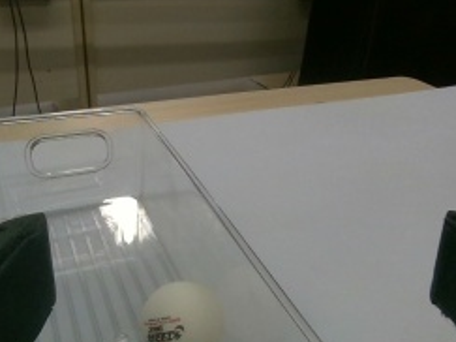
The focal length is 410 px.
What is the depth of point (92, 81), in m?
1.489
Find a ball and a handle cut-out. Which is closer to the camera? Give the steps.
Ball: at (181, 322), depth: about 17.9 cm
Handle cut-out: at (70, 153), depth: about 27.5 cm
Comparison: 17.9 < 27.5
Answer: ball
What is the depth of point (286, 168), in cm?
37.5
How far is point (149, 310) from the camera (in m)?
0.187
